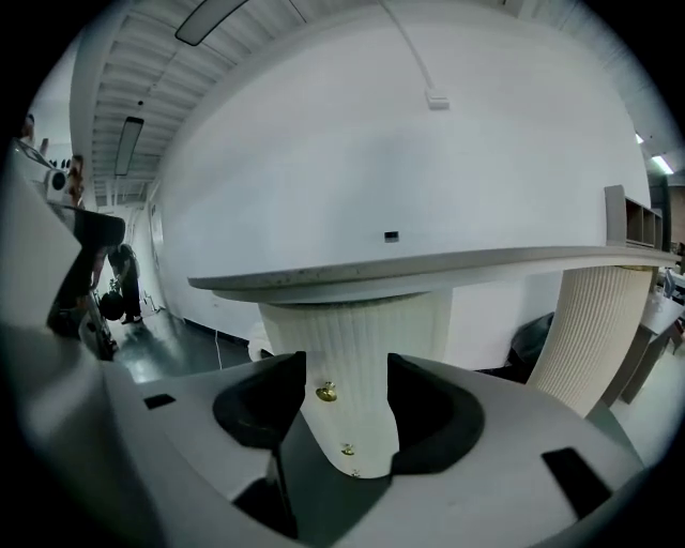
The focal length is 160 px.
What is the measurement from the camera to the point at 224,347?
3.866 ft

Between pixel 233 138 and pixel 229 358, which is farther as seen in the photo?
pixel 229 358

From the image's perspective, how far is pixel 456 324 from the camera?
1.936 ft

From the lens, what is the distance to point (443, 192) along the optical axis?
52.1 cm

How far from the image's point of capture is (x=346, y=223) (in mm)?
671

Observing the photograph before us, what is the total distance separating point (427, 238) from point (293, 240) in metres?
0.61

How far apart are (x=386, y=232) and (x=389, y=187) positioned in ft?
0.70

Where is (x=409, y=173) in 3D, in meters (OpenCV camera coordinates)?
(0.251, -0.388, 0.546)

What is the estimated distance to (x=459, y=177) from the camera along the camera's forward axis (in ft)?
1.59

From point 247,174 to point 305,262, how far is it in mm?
658

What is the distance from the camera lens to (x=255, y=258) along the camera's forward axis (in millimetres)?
892

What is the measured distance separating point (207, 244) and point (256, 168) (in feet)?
2.50

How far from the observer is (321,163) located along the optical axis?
2.113 feet

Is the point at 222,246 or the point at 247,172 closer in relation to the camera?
the point at 247,172

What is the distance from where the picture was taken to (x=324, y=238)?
28.28 inches

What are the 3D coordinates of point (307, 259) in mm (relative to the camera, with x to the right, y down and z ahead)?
(-180, -68, 771)

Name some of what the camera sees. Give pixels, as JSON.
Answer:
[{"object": "small round brass knob", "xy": [328, 393]}, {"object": "ribbed cream pedestal", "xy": [358, 343]}]
